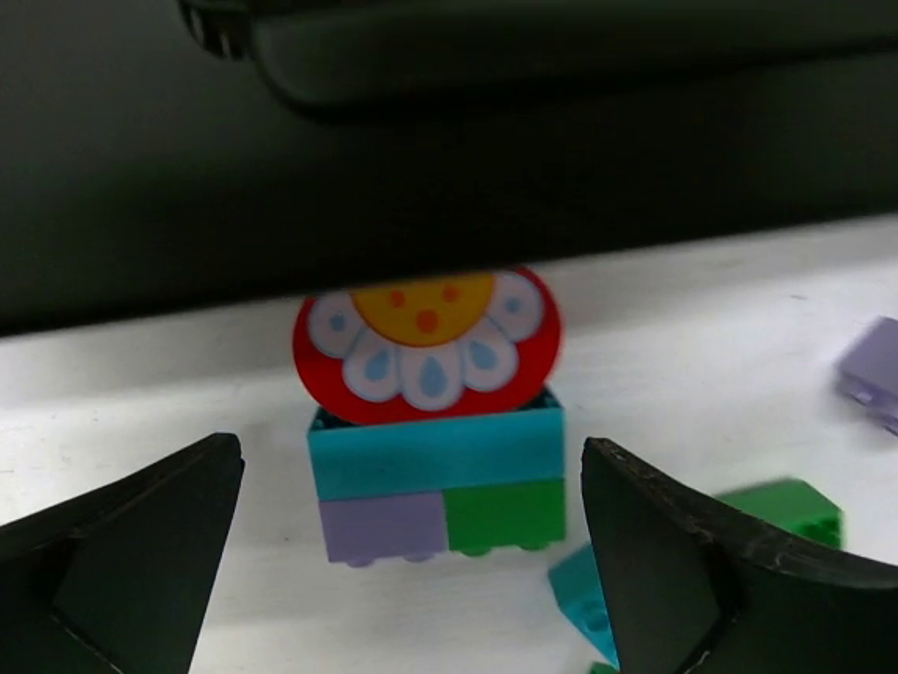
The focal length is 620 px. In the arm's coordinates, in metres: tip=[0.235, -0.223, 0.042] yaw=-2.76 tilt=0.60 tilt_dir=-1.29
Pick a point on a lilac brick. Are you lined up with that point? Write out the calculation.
Lilac brick: at (366, 530)
Where the gripper would land if lowered straight down: (407, 446)
Gap right in the image ≈ -0.011 m
Gap up in the image ≈ -0.024 m
Image right, in the arm's axes = (cos(yaw), sin(yaw)) = (cos(-2.76), sin(-2.76)) = (-0.928, -0.372)
Image up, in the arm's axes = (-sin(yaw), cos(yaw)) = (0.372, -0.928)
Move = gap right · image right + gap up · image up = -0.011 · (-0.928, -0.372) + (-0.024) · (0.372, -0.928) = (0.001, 0.026) m
Target = tip + move = (0.235, -0.223) + (0.001, 0.026) = (0.236, -0.197) m
Length of the move = √(0.001² + 0.026²) = 0.026 m
Lined up (within 0.02 m)? 0.026 ≥ 0.02, so no
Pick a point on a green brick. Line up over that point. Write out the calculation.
Green brick: at (523, 515)
Where the gripper would land if lowered straight down: (407, 446)
Gap right in the image ≈ 0.030 m
Gap up in the image ≈ -0.020 m
Image right, in the arm's axes = (cos(yaw), sin(yaw)) = (cos(-2.76), sin(-2.76)) = (-0.928, -0.372)
Image up, in the arm's axes = (-sin(yaw), cos(yaw)) = (0.372, -0.928)
Move = gap right · image right + gap up · image up = 0.030 · (-0.928, -0.372) + (-0.020) · (0.372, -0.928) = (-0.035, 0.007) m
Target = tip + move = (0.235, -0.223) + (-0.035, 0.007) = (0.200, -0.216) m
Length of the move = √((-0.035)² + 0.007²) = 0.036 m
Lined up to begin with (within 0.02 m)? 0.036 ≥ 0.02, so no
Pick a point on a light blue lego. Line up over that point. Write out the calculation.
Light blue lego: at (509, 446)
Where the gripper would land if lowered straight down: (407, 446)
Gap right in the image ≈ 0.025 m
Gap up in the image ≈ 0.000 m
Image right, in the arm's axes = (cos(yaw), sin(yaw)) = (cos(-2.76), sin(-2.76)) = (-0.928, -0.372)
Image up, in the arm's axes = (-sin(yaw), cos(yaw)) = (0.372, -0.928)
Move = gap right · image right + gap up · image up = 0.025 · (-0.928, -0.372) + 0.000 · (0.372, -0.928) = (-0.023, -0.009) m
Target = tip + move = (0.235, -0.223) + (-0.023, -0.009) = (0.212, -0.232) m
Length of the move = √((-0.023)² + (-0.009)²) = 0.025 m
Lined up to begin with (within 0.02 m)? 0.025 ≥ 0.02, so no
